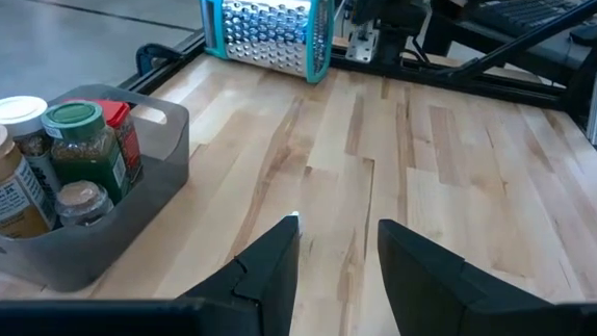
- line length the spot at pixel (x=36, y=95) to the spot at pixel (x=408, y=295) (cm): 258
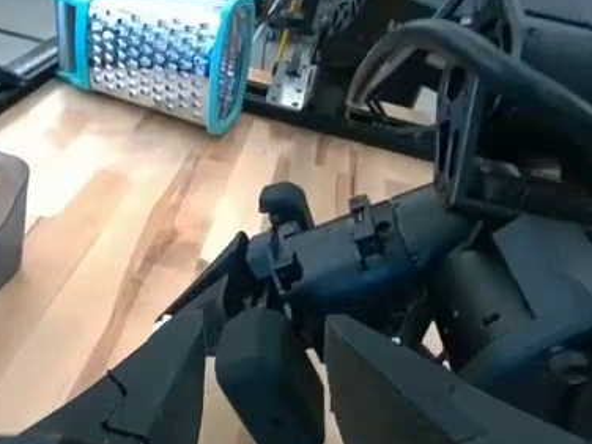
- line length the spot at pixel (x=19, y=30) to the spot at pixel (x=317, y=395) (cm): 343
